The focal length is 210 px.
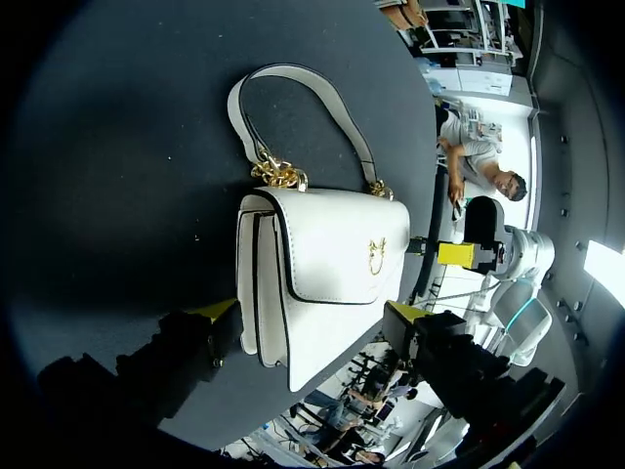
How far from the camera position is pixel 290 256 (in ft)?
0.335

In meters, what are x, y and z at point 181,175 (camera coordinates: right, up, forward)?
(-0.073, 0.032, 0.096)

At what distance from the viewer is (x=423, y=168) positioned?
0.460m

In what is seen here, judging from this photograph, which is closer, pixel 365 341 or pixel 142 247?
pixel 142 247

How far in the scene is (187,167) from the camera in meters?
0.098

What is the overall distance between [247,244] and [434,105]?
0.782 metres

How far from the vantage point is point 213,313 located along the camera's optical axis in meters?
0.078

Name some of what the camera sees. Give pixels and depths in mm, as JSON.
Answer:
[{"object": "short white strap", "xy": [294, 71], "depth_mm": 124}, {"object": "small gold clasp", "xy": [376, 256], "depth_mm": 175}]

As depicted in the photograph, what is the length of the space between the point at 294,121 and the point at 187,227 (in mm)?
110

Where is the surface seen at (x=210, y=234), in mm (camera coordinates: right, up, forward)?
(-63, -1, 118)

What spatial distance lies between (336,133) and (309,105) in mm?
44

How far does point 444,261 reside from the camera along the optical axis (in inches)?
7.67

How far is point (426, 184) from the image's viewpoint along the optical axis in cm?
50.5

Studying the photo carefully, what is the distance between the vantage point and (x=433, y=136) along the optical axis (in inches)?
21.03

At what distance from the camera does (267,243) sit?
0.108m

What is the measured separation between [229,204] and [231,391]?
0.583 ft

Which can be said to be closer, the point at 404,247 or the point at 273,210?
the point at 273,210

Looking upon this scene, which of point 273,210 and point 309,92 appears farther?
point 309,92
